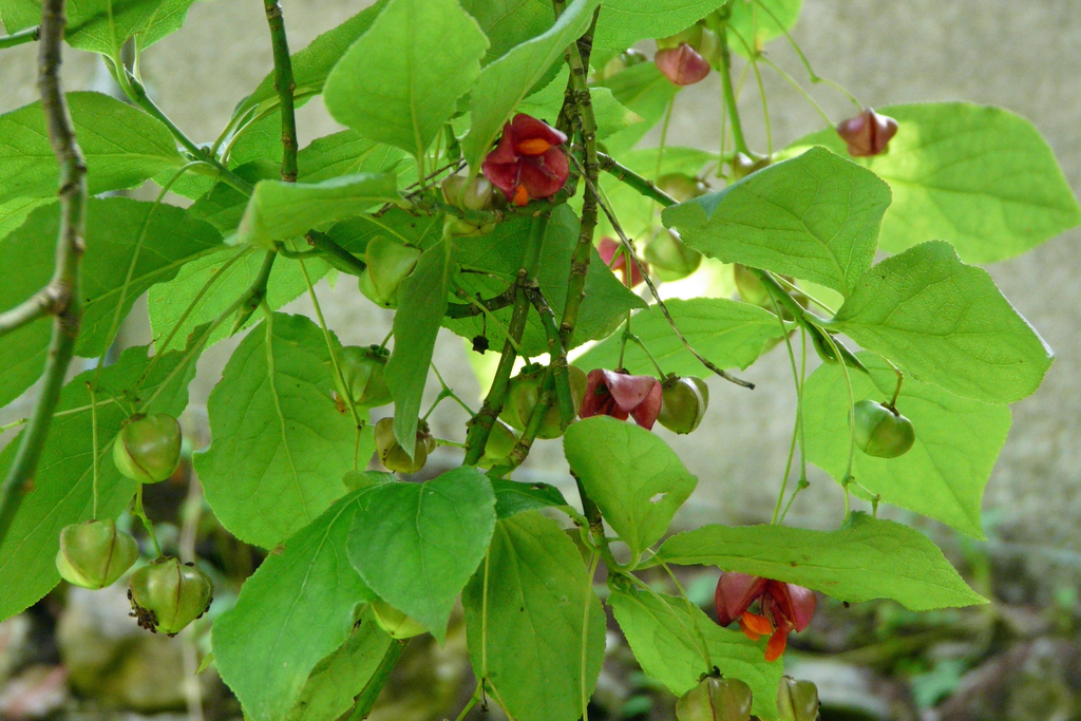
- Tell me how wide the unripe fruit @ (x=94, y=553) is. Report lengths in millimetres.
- About 17 millimetres
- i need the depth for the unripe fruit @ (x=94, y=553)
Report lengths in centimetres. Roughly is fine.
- About 31 centimetres
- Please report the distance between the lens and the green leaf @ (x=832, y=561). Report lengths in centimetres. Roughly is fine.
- About 30 centimetres
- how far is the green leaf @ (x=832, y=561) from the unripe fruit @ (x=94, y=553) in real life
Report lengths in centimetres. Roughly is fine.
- About 16 centimetres
